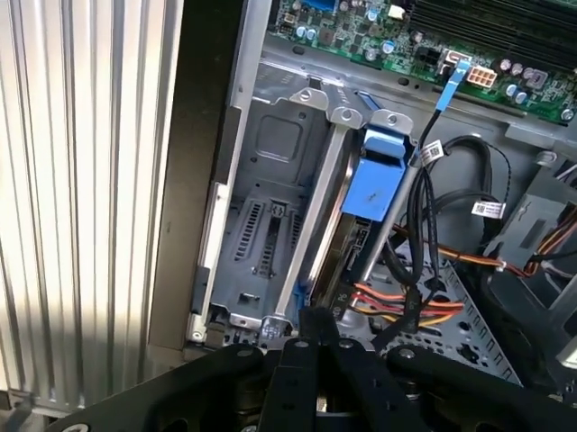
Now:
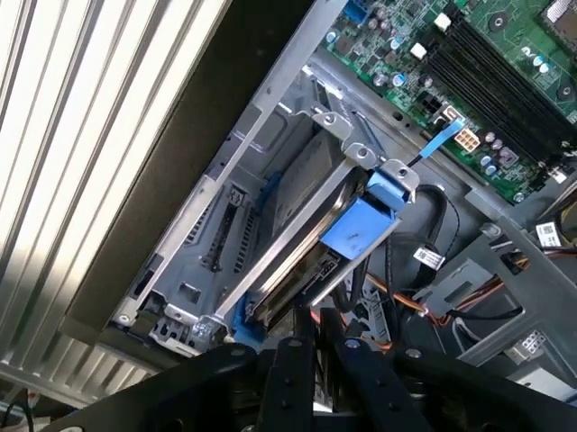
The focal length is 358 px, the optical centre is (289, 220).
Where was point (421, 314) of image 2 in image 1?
[499, 269]
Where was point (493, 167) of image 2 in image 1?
[523, 94]
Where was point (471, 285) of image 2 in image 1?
[544, 222]
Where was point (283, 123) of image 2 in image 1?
[299, 129]
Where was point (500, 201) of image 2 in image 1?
[548, 126]
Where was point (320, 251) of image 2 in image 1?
[349, 223]
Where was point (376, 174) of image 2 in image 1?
[369, 130]
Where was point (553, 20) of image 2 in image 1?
out of view
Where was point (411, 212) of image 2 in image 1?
[455, 170]
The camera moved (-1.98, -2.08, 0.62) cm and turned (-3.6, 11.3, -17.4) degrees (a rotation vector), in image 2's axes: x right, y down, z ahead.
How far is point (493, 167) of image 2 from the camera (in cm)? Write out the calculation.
Match in image 1: (523, 94)
Lens distortion: small
Without the rotation = (523, 94) rotated by (3.6, -11.3, 17.4) degrees = (463, 143)
Shift in x = 463 - 493 = -30 px
Pixels from centre = 463 - 289 = 174 px
Depth = (focal length · move right - pixels from centre · move ahead) / shift = (358 · (-1.98) - 174 · 0.62) / (-30) = (-708.84 - 107.88) / (-30) = -816.72 / (-30) = 27.2 cm
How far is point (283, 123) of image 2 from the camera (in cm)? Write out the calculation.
Match in image 1: (299, 129)
Lens distortion: small
Without the rotation = (299, 129) rotated by (3.6, -11.3, 17.4) degrees = (260, 101)
Shift in x = 260 - 283 = -23 px
Pixels from centre = 260 - 289 = -29 px
Depth = (focal length · move right - pixels from centre · move ahead) / shift = (358 · (-1.98) - (-29) · 0.62) / (-23) = (-708.84 - (-17.98)) / (-23) = -690.86 / (-23) = 30.0 cm
